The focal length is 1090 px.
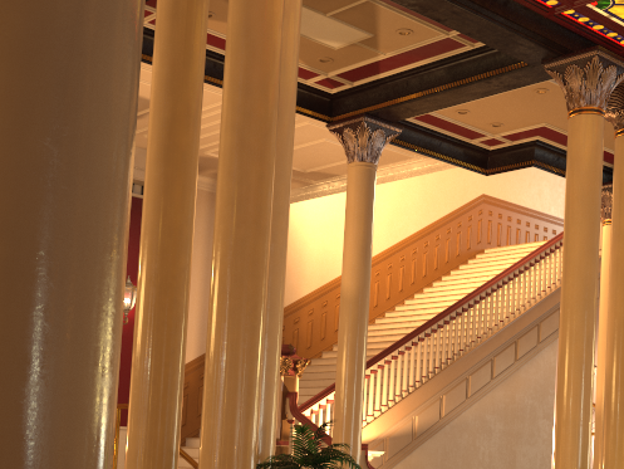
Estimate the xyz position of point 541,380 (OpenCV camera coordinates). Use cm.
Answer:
(373, 233, 1726)

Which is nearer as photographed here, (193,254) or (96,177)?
(96,177)

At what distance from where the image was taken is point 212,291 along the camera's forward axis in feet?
22.0

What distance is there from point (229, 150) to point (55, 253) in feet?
18.0

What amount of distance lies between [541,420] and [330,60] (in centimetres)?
773

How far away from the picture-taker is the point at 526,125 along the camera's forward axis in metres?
14.1

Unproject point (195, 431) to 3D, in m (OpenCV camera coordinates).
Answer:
(-1.81, 3.14, 17.25)

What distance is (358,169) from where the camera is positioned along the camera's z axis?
43.2 feet

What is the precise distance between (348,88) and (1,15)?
11.8 m

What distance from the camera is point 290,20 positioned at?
8.23 m

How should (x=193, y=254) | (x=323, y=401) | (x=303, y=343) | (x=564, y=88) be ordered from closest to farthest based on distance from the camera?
1. (x=564, y=88)
2. (x=323, y=401)
3. (x=193, y=254)
4. (x=303, y=343)

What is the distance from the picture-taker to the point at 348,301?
1284 centimetres

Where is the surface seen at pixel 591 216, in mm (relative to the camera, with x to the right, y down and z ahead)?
(2715, -164, 10594)

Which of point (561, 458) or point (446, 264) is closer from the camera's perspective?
point (561, 458)

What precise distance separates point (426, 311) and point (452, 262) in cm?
247

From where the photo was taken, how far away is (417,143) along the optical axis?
14.4 m

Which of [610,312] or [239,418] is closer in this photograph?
[239,418]

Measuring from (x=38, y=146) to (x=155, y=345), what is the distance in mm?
5883

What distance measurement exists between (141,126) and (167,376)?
875 cm

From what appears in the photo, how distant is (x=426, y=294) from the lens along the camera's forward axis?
2074 centimetres

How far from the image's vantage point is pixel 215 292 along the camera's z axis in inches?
262

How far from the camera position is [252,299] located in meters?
6.63

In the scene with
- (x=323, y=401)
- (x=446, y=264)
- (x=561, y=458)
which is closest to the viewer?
(x=561, y=458)
